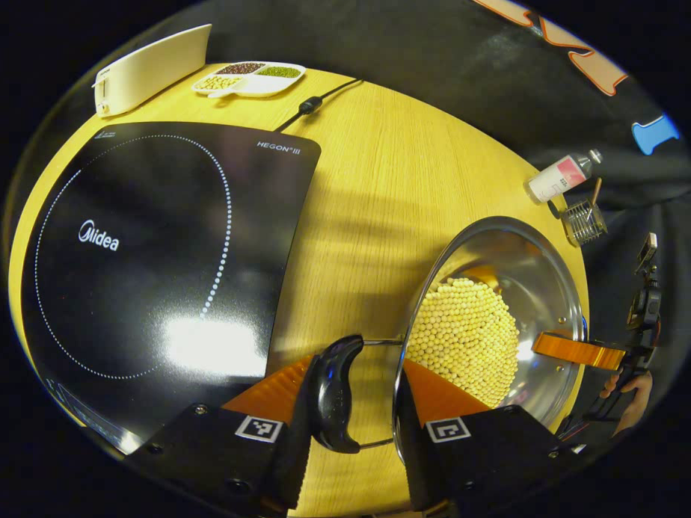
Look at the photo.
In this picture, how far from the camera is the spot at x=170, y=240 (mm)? 112 mm.
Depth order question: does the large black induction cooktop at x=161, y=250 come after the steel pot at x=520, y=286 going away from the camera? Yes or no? No.
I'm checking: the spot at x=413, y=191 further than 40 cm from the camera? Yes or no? No.
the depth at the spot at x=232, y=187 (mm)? 132 mm.
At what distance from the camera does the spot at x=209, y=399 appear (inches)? 3.8 in.
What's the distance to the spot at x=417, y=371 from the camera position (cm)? 11.9 cm.
